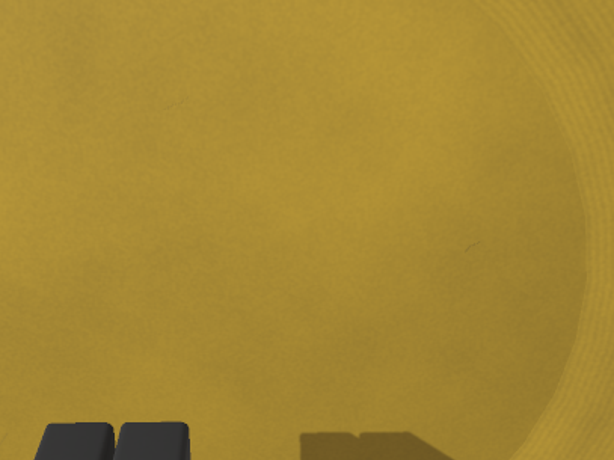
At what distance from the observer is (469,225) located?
133 mm

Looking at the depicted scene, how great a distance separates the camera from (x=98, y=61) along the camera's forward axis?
4.58 inches

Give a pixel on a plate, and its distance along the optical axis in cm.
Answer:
[237,187], 12.7 cm

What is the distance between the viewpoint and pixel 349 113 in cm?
12.3

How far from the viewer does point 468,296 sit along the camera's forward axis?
13.9 centimetres

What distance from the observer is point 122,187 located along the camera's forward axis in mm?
126

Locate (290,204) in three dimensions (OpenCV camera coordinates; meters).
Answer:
(-0.003, -0.004, 0.129)

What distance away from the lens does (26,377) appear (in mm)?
141

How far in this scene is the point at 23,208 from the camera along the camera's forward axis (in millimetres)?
126

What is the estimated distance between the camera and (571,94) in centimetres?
12.3
